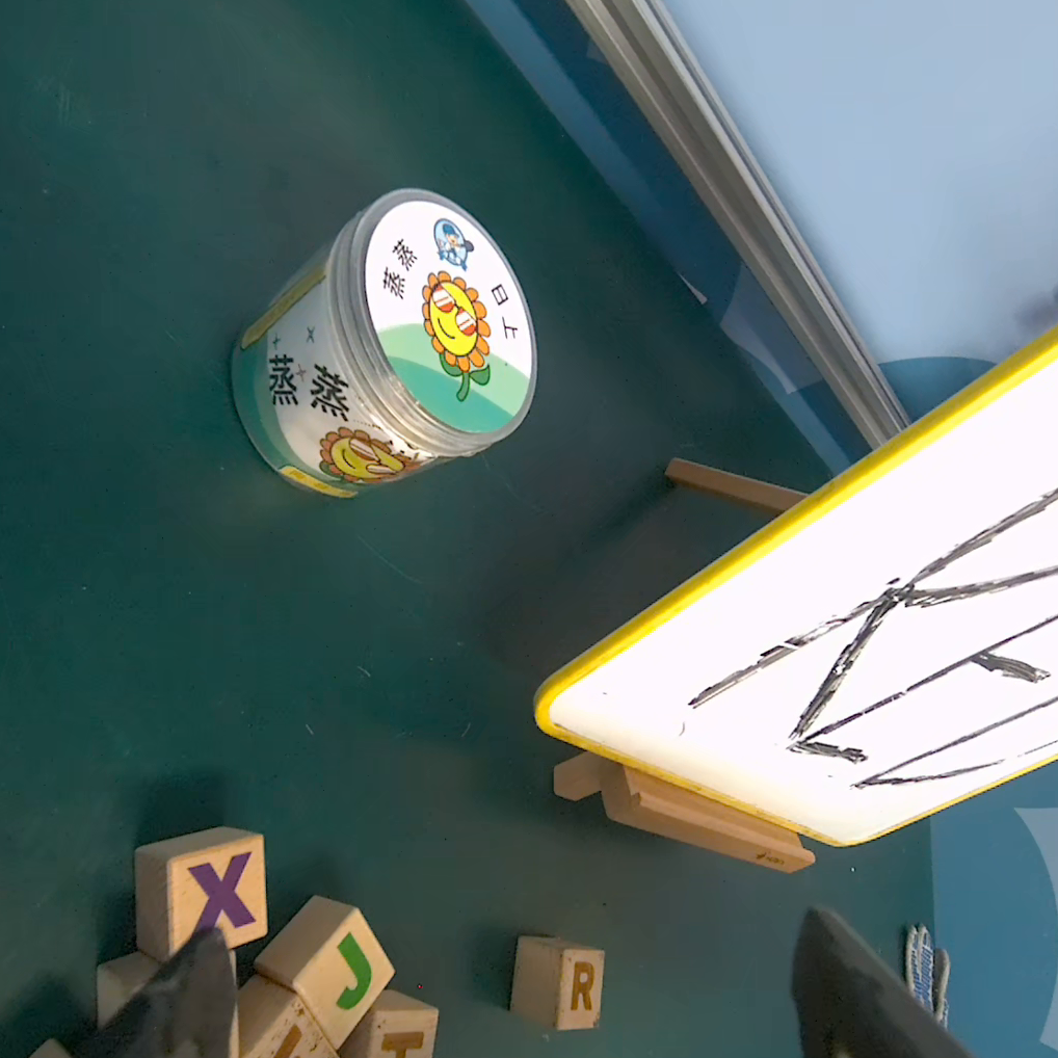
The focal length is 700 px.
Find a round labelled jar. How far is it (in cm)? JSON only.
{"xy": [388, 355], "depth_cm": 21.2}
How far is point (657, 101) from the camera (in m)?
0.398
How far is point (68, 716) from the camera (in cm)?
21.1
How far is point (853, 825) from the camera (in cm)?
44.9
